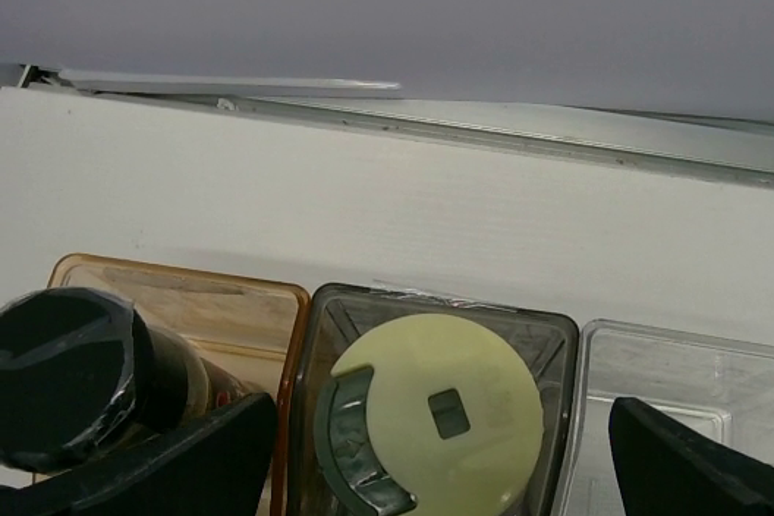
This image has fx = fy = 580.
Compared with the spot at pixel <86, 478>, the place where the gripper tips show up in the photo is higher.
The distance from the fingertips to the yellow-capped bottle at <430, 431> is 3.3 centimetres.
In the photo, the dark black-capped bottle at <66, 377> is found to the left of the gripper.
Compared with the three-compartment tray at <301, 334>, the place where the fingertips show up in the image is lower.
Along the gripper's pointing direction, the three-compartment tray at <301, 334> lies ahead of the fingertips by 2.6 centimetres.
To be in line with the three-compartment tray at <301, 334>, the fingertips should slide 4.2 centimetres left.
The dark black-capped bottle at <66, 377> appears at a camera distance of 12.0 centimetres.
